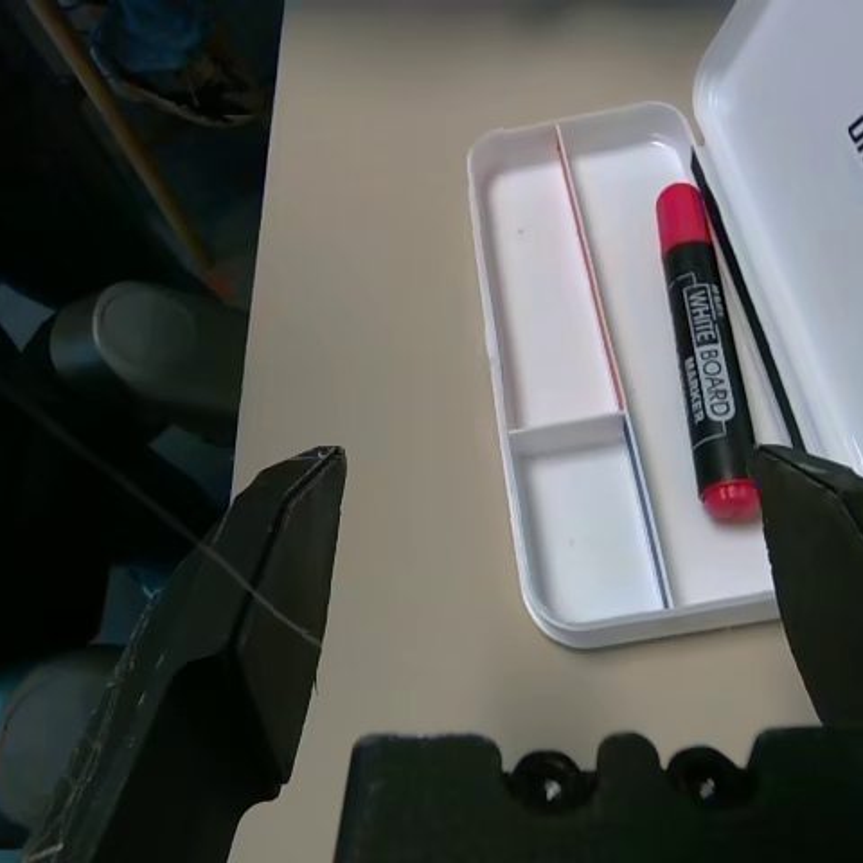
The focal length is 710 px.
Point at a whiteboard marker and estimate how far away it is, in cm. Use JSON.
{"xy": [705, 351], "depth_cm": 21.4}
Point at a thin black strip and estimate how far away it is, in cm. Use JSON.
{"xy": [747, 297], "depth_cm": 23.3}
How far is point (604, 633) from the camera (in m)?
0.188
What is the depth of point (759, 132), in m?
0.239
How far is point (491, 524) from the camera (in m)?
0.215
